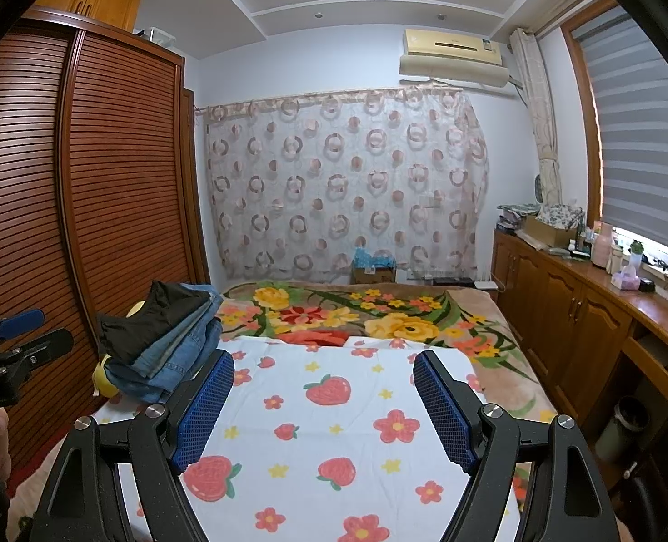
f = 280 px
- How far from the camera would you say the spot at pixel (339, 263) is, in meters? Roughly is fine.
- I'd say 2.23m.
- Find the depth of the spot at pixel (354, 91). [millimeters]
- Around 1788mm.
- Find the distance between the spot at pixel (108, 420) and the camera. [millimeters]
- Roughly 341mm.
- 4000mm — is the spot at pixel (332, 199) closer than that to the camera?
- yes
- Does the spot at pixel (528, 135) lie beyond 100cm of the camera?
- yes
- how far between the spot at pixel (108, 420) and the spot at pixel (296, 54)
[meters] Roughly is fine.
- roughly 2.39m
